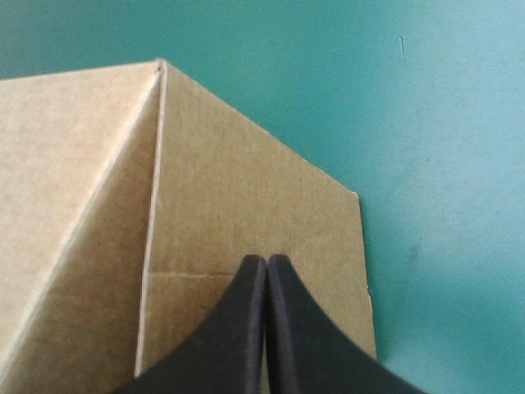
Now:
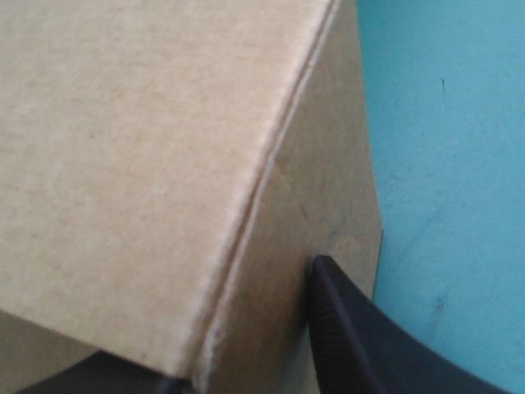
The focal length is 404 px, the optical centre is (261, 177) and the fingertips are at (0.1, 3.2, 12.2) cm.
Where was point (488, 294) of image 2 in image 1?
[456, 238]
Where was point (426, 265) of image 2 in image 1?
[399, 220]
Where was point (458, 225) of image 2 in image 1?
[425, 178]
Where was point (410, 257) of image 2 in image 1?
[385, 215]
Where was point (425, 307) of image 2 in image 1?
[401, 258]
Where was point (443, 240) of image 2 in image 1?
[412, 194]
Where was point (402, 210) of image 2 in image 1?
[375, 172]
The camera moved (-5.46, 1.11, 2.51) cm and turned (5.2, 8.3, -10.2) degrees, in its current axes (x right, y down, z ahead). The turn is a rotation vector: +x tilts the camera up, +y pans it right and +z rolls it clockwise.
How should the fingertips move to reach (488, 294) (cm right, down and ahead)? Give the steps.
Match in image 1: (456, 238)
Lens distortion: small
With the camera's turn undone = (456, 238) rotated by (-5.2, -8.3, 10.2) degrees = (375, 299)
Shift in x = 375 - 488 = -113 px
Pixels from centre = 375 - 261 = 114 px
Depth = (focal length × move right - pixels from centre × move ahead) / shift = (404 × (-5.46) - 114 × 2.51) / (-113) = (-2205.84 - 286.14) / (-113) = -2491.98 / (-113) = 22.1 cm
Right of the camera ≈ 12.2 cm
Down from the camera ≈ 6.3 cm
From the fingertips = (right, down, depth) - fingertips = (12.2, 6.3, 22.1) - (0.1, 3.2, 12.2) = (12.1, 3.1, 9.9) cm
Between the fingers? no
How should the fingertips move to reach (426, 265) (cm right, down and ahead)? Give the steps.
Match in image 1: (399, 220)
Lens distortion: small
With the camera's turn undone = (399, 220) rotated by (-5.2, -8.3, 10.2) degrees = (326, 273)
Shift in x = 326 - 426 = -100 px
Pixels from centre = 326 - 261 = 65 px
Depth = (focal length × move right - pixels from centre × move ahead) / shift = (404 × (-5.46) - 65 × 2.51) / (-100) = (-2205.84 - 163.15) / (-100) = -2368.99 / (-100) = 23.7 cm
Right of the camera ≈ 9.5 cm
Down from the camera ≈ 5.1 cm
From the fingertips = (right, down, depth) - fingertips = (9.5, 5.1, 23.7) - (0.1, 3.2, 12.2) = (9.4, 1.9, 11.5) cm
Between the fingers? no
